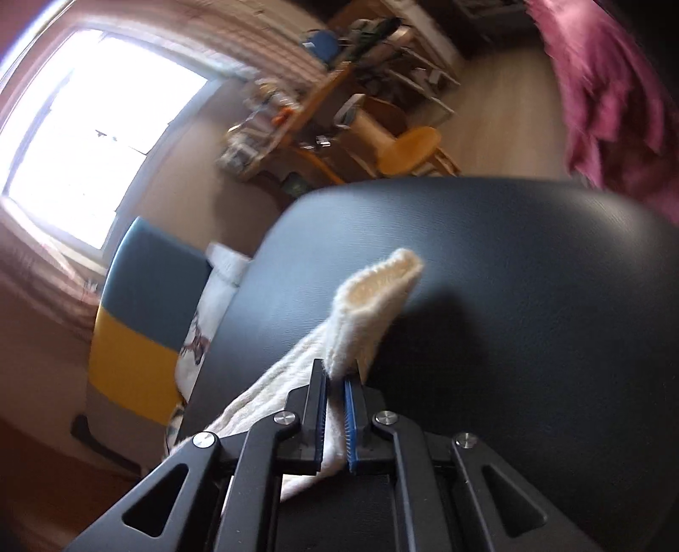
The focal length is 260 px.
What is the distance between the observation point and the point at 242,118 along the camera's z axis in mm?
1012

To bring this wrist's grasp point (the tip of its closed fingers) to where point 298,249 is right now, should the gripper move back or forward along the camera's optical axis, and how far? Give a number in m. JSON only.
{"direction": "forward", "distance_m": 0.164}

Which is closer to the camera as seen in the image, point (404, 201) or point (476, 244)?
point (476, 244)

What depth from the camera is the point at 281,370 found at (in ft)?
0.690

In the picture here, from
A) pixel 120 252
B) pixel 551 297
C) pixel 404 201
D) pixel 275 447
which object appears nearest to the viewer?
pixel 275 447

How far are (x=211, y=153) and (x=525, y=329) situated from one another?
4.320ft

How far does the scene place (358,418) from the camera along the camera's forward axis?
7.8cm

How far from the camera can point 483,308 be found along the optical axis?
115 millimetres

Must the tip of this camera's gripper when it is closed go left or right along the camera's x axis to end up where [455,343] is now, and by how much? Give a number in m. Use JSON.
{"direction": "right", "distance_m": 0.060}

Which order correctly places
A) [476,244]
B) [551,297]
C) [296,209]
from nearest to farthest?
[551,297]
[476,244]
[296,209]

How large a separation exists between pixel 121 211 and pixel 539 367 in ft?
4.602

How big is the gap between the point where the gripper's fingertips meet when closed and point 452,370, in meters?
0.058

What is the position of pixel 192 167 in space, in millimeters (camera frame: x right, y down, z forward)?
(-655, -599, 981)

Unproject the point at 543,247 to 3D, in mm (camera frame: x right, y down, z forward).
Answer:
(104, -24, 98)

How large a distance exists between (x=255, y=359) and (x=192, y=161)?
1.143m

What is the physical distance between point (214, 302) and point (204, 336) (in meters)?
0.106

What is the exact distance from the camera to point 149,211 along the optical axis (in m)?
0.933

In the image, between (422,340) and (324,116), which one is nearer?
(422,340)

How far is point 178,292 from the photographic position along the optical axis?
83.9cm

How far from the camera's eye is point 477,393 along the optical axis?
0.330ft

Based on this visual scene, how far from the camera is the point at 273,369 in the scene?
8.75 inches

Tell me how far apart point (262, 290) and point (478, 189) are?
0.266m

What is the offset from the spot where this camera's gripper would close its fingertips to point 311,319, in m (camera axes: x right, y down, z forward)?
(-0.019, -0.017, 0.089)

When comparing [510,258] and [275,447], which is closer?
[275,447]

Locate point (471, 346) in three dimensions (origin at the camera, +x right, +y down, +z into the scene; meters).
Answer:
(0.066, 0.024, 0.113)

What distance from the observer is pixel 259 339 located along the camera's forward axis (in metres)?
0.277

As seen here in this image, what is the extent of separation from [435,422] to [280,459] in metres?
0.080
